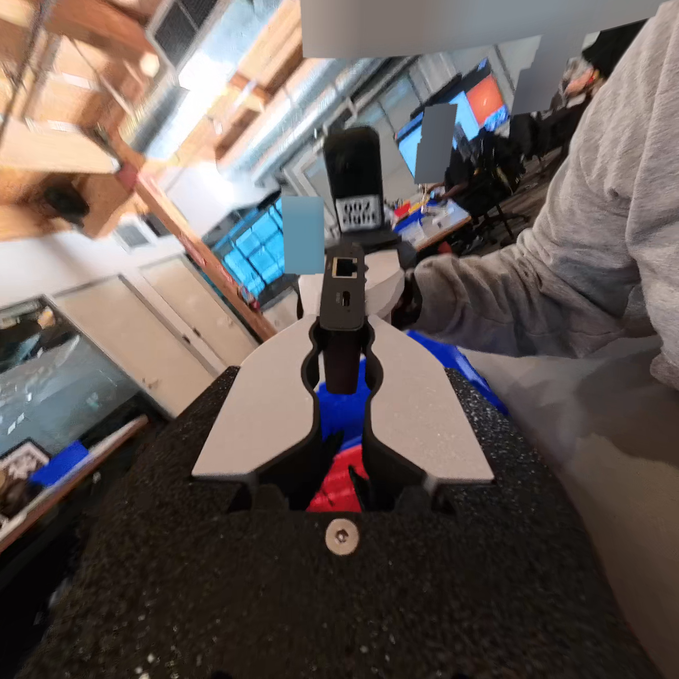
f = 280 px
<question>how about pixel (643, 79), is it farther than 9 cm from the camera
a: No
b: Yes</question>
<answer>b</answer>
<question>Seen from the camera, which is farther off, pixel (172, 47) or pixel (517, 293)?
a: pixel (517, 293)
b: pixel (172, 47)</question>
<answer>b</answer>
<question>Which lies at the greater depth: pixel (540, 390) or pixel (56, 300)?
a: pixel (56, 300)
b: pixel (540, 390)</question>
<answer>a</answer>
<question>Measure how far pixel (172, 47) and pixel (575, 355) are from each other.
a: 155 cm
b: 305 cm</question>
<answer>b</answer>
<question>Could you estimate how far pixel (524, 353) is from the camera?
a: 18 cm
b: 149 cm
c: 73 cm
d: 36 cm</question>
<answer>d</answer>
<question>What depth does the camera see pixel (575, 355) at?
a: 3 cm
b: 16 cm
c: 36 cm
d: 8 cm</question>
<answer>c</answer>
<question>dist pixel (524, 353) to pixel (540, 390)?
a: 6 cm
b: 10 cm
c: 18 cm</question>
<answer>a</answer>
